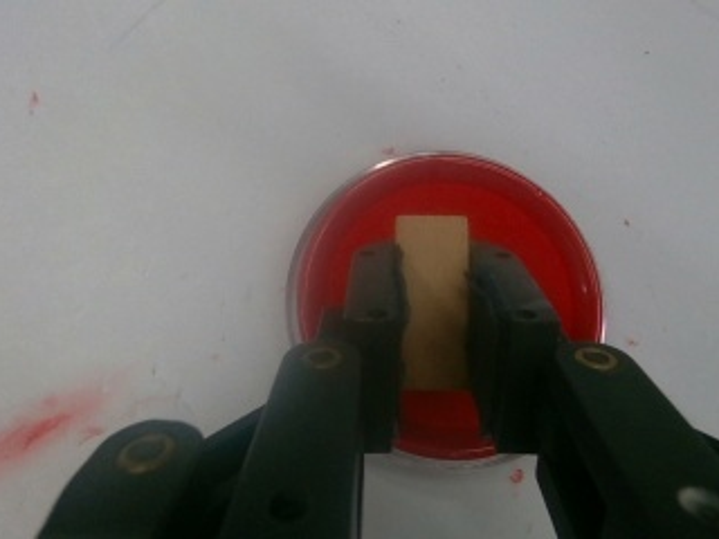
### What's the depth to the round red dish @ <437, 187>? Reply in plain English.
I'd say 13 centimetres.

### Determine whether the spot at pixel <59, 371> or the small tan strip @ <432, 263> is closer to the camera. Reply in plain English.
the small tan strip @ <432, 263>

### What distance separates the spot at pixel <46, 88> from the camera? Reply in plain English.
Estimated at 14 centimetres.

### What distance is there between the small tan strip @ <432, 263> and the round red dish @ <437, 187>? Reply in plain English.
My estimate is 3 centimetres.

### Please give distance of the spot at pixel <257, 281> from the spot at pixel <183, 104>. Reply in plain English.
roughly 6 centimetres

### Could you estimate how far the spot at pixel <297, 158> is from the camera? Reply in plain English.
It's roughly 14 centimetres from the lens.

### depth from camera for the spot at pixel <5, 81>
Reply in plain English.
Close to 14 centimetres.

